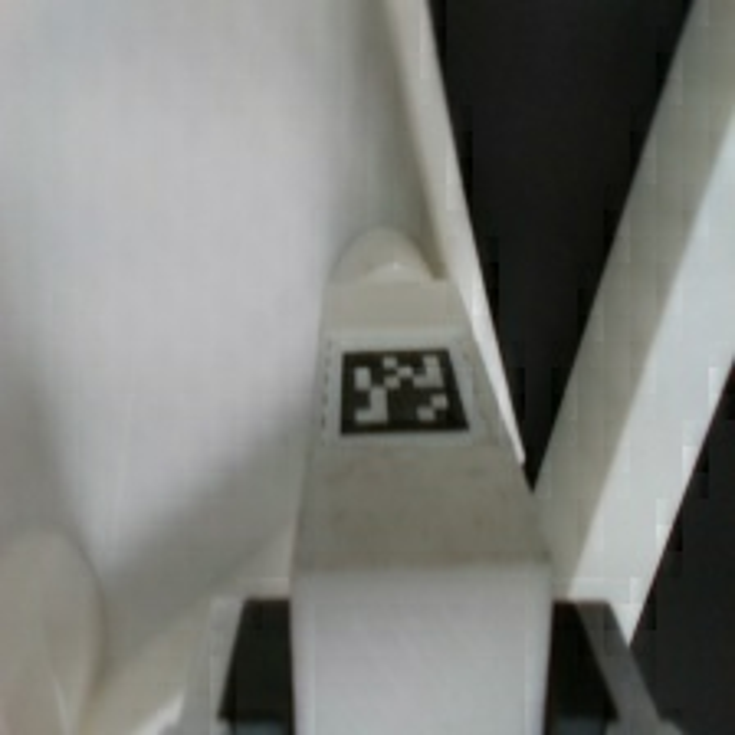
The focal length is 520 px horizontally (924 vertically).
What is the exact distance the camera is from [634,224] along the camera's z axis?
0.479 feet

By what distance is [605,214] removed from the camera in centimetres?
15.1

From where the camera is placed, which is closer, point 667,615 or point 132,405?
point 132,405

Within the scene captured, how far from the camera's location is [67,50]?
0.13m

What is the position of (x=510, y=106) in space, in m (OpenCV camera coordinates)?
(0.038, -0.040, 0.143)

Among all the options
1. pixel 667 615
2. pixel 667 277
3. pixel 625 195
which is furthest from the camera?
pixel 667 615

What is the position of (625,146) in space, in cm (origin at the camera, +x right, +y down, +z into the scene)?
(7.2, -3.4, 14.8)

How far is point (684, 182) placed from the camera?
13.2cm

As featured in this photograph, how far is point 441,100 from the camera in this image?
13.7cm

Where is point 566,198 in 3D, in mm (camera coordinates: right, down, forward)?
(56, -26, 149)

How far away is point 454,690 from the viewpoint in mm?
60

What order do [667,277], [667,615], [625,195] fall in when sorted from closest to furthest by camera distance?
[667,277], [625,195], [667,615]

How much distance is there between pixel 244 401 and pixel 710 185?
126mm

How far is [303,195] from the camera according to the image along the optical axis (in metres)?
0.14

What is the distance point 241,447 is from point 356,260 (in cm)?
4.8

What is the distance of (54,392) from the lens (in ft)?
0.49

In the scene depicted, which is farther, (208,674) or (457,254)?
(457,254)

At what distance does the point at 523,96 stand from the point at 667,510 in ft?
0.24

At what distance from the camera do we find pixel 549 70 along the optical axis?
0.14 m

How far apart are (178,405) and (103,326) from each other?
2.4cm

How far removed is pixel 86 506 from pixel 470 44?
0.14 m

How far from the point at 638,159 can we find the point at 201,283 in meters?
0.13
